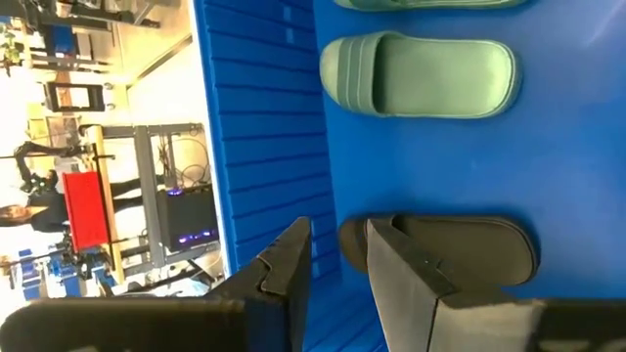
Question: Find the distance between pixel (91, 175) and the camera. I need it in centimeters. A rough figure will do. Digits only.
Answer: 237

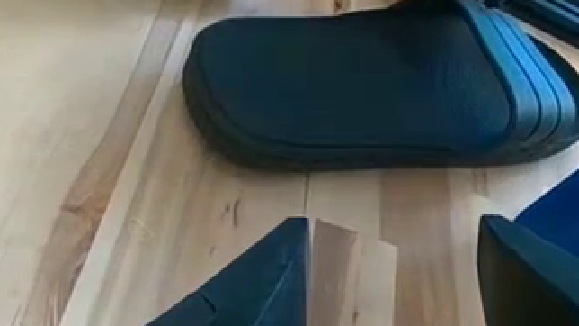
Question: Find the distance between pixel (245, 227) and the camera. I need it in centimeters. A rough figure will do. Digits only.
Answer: 28

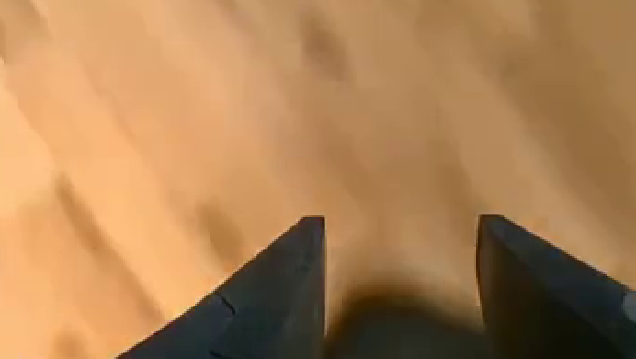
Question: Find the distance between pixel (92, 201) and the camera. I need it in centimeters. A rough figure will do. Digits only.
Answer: 34

